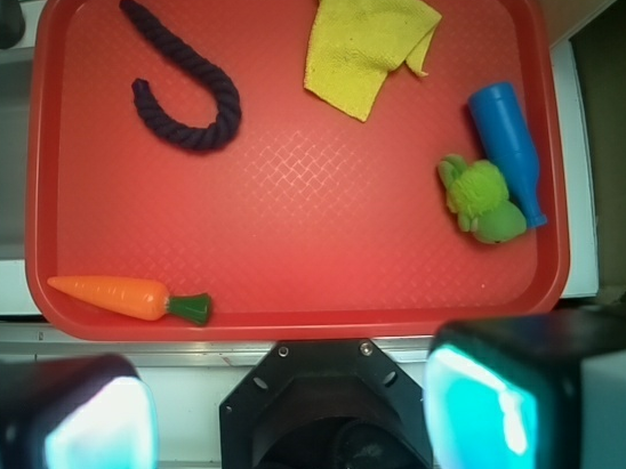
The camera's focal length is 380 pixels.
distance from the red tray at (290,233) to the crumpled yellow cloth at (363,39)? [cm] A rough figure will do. About 17 centimetres, straight-line.
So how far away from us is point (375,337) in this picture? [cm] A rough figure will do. That's 28 centimetres.
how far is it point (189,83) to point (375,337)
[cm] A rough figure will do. It's about 25 centimetres.
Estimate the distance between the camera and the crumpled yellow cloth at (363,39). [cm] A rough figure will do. I'd estimate 30 centimetres.
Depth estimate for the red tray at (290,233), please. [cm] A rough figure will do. Its depth is about 30 centimetres.
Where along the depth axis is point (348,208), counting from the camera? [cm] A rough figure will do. Maybe 30 centimetres.
